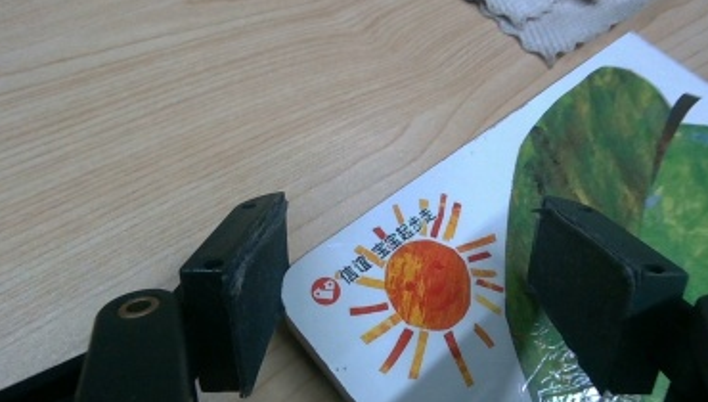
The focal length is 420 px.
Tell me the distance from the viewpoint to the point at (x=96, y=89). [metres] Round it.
0.14
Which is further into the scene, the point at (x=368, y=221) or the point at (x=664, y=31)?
point at (x=664, y=31)
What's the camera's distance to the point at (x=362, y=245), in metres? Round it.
0.11
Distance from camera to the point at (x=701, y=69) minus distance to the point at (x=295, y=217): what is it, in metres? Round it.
0.07
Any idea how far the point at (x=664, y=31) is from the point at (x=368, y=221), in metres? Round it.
0.20
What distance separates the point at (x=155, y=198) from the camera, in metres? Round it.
0.12
